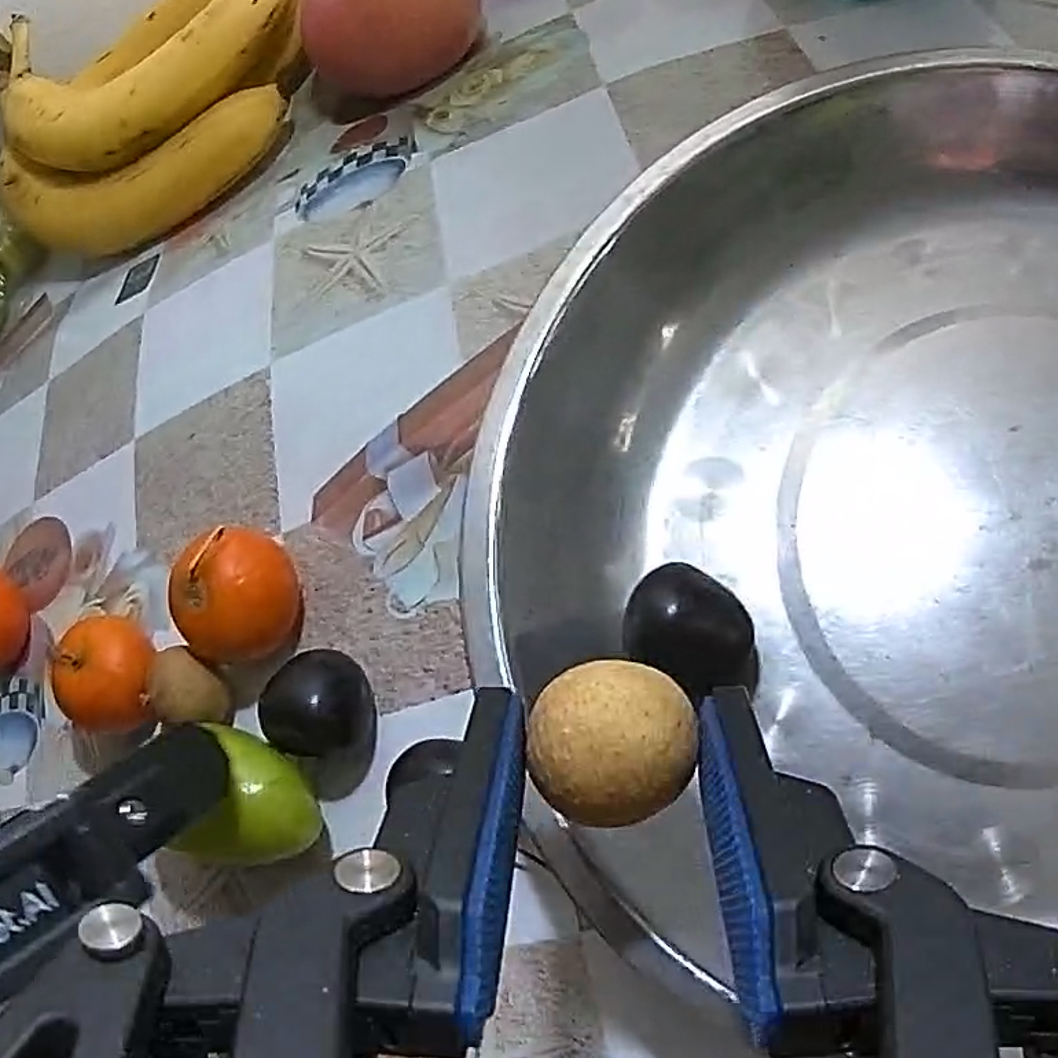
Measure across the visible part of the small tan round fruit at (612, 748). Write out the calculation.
True size ≈ 2.4 cm
Opposite edges: (612, 660), (612, 826)
Size in pixels = 826 − 660 = 166 px
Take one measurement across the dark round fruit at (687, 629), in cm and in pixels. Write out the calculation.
True size ≈ 3.1 cm
Opposite edges: (633, 591), (755, 677)
Size in pixels = √((755 − 633)² + (677 − 591)²) = 149 px
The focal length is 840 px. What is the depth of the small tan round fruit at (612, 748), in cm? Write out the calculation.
Depth = focal length × true size ÷ size in pixels = 840 × 2.4 ÷ 166 = 12.1 cm
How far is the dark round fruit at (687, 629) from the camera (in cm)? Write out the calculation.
Depth = focal length × true size ÷ size in pixels = 840 × 3.1 ÷ 149 = 17.5 cm
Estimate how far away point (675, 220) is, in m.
0.200
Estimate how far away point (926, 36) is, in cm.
23.5
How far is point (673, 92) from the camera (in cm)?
25.5
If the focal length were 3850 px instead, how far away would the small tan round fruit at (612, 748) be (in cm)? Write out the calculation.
Depth = focal length × true size ÷ size in pixels = 3850 × 2.4 ÷ 166 = 55.7 cm
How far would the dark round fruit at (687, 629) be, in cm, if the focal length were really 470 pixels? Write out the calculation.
Depth = focal length × true size ÷ size in pixels = 470 × 3.1 ÷ 149 = 9.8 cm
